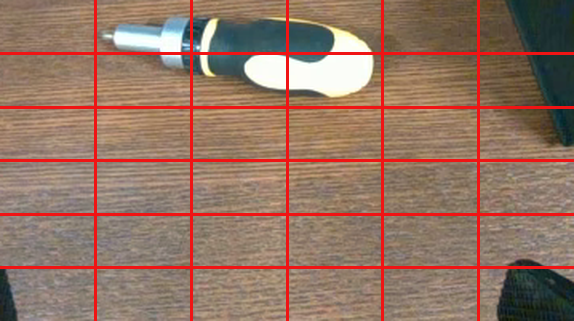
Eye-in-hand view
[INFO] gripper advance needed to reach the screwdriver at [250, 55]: 12.0 cm
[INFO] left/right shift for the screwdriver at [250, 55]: 0.4 cm to the left
